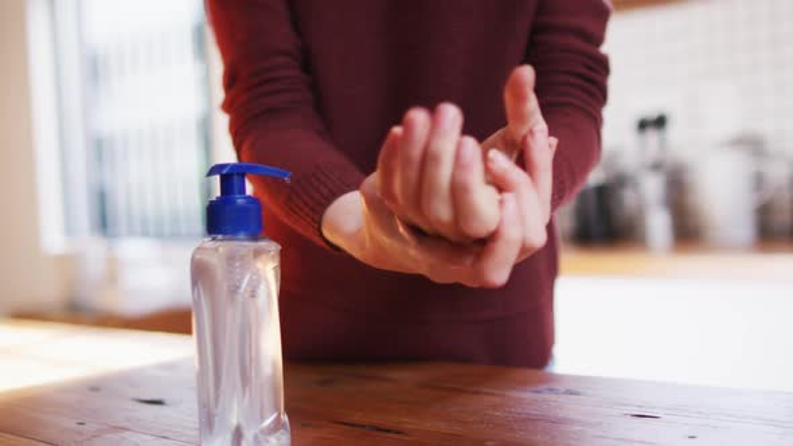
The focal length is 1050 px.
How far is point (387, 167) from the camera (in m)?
0.528
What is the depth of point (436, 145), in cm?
50.2
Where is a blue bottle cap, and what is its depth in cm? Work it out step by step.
Location: (237, 200)
Endpoints: (223, 234), (253, 164)
Apparent size = sqrt((253 - 223)^2 + (234 - 164)^2) = 76 px
Physical size ≈ 4.2 cm
Depth = focal length * physical size / apparent size = 1050 * 4.2 / 76 = 58.0 cm
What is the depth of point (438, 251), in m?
0.563
